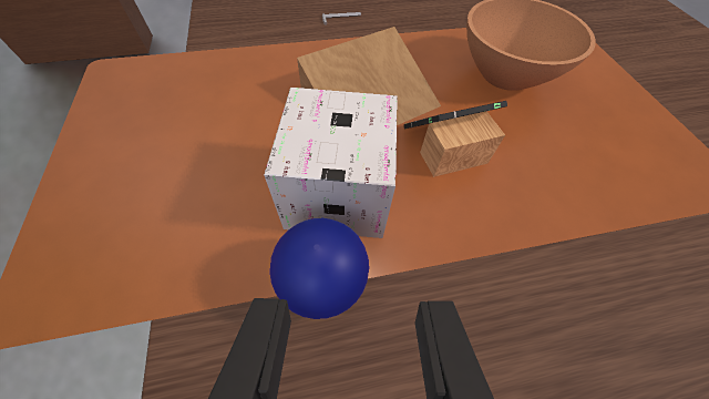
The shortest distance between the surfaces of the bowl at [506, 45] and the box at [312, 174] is 14.4 cm.
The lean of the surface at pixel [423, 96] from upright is 68°.
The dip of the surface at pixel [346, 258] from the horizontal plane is 34°.
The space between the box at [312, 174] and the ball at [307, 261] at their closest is 0.8 cm.
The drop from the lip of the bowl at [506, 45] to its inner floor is 5.6 cm.
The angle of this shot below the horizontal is 58°.
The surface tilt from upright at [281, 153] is 90°.
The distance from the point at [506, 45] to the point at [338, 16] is 23.3 cm.
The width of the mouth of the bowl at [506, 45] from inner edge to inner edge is 12.4 cm.
